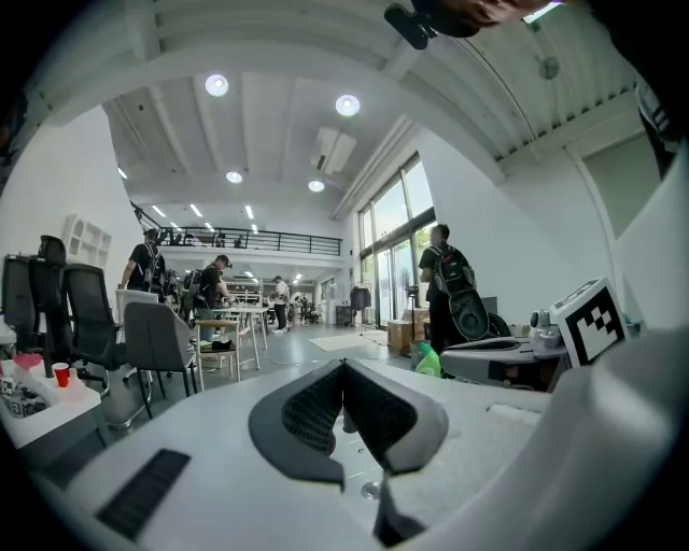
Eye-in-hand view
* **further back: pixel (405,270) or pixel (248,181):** pixel (248,181)
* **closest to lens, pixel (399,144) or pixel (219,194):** pixel (399,144)
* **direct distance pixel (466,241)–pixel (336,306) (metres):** 4.63
